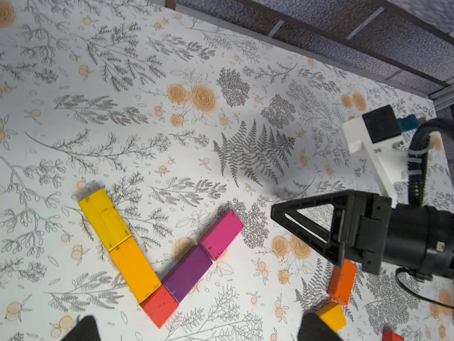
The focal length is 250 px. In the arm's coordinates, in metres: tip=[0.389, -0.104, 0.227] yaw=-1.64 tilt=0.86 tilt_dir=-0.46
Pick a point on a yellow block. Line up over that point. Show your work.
Yellow block: pixel (98, 208)
Spot straight below the gripper: (119, 287)
Error right in the image ≈ -0.030 m
Error up in the image ≈ 0.076 m
Image right, in the arm's axes = (cos(yaw), sin(yaw)) = (cos(-1.64), sin(-1.64)) = (-0.069, -0.998)
Image up, in the arm's axes = (-sin(yaw), cos(yaw)) = (0.998, -0.069)
Move = error right * image right + error up * image up = -0.030 * (-0.069, -0.998) + 0.076 * (0.998, -0.069) = (0.078, 0.025) m
Goal = tip + move = (0.389, -0.104) + (0.078, 0.025) = (0.467, -0.079) m
Length of the move = sqrt(0.078^2 + 0.025^2) = 0.082 m
Already lined up (within 0.02 m)? 0.082 >= 0.02, so no
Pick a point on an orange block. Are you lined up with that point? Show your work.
Orange block: pixel (158, 306)
Spot straight below the gripper: (119, 287)
Error right in the image ≈ 0.041 m
Error up in the image ≈ -0.017 m
Image right, in the arm's axes = (cos(yaw), sin(yaw)) = (cos(-1.64), sin(-1.64)) = (-0.069, -0.998)
Image up, in the arm's axes = (-sin(yaw), cos(yaw)) = (0.998, -0.069)
Move = error right * image right + error up * image up = 0.041 * (-0.069, -0.998) + (-0.017) * (0.998, -0.069) = (-0.020, -0.040) m
Goal = tip + move = (0.389, -0.104) + (-0.020, -0.040) = (0.369, -0.144) m
Length of the move = sqrt((-0.020)^2 + (-0.040)^2) = 0.045 m
Lined up (within 0.02 m)? 0.045 >= 0.02, so no
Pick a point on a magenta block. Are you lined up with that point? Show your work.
Magenta block: pixel (228, 225)
Spot straight below the gripper: (119, 287)
Error right in the image ≈ 0.129 m
Error up in the image ≈ 0.067 m
Image right, in the arm's axes = (cos(yaw), sin(yaw)) = (cos(-1.64), sin(-1.64)) = (-0.069, -0.998)
Image up, in the arm's axes = (-sin(yaw), cos(yaw)) = (0.998, -0.069)
Move = error right * image right + error up * image up = 0.129 * (-0.069, -0.998) + 0.067 * (0.998, -0.069) = (0.058, -0.133) m
Goal = tip + move = (0.389, -0.104) + (0.058, -0.133) = (0.447, -0.237) m
Length of the move = sqrt(0.058^2 + (-0.133)^2) = 0.145 m
Lined up (within 0.02 m)? 0.145 >= 0.02, so no
